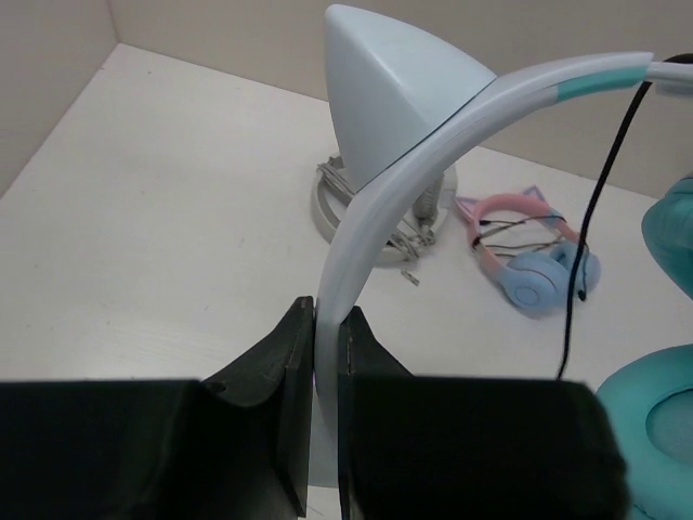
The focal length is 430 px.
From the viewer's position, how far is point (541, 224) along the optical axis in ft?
2.329

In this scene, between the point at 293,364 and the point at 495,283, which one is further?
the point at 495,283

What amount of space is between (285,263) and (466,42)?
1.353 feet

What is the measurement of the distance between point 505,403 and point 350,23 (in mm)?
112

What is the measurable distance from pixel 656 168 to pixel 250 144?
71.1 cm

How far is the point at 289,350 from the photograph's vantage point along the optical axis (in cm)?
9.9

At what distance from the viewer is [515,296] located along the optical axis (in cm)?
59.6

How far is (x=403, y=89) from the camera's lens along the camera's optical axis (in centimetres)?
10.9

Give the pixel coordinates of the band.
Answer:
[374, 207]

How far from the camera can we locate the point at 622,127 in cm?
66.9

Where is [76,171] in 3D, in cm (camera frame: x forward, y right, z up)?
(57.2, -36.7, 12.5)

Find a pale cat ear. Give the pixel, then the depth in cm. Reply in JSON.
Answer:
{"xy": [384, 98], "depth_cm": 11.1}

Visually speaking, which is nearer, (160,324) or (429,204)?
(160,324)

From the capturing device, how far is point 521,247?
0.678m

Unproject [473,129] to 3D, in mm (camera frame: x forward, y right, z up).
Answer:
(106, 32, 34)

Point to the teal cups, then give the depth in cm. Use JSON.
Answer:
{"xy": [650, 434], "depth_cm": 15.3}

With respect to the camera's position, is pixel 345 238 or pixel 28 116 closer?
pixel 345 238

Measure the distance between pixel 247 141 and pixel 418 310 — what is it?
1.208 feet

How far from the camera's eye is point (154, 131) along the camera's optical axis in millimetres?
633

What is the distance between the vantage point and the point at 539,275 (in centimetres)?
56.6
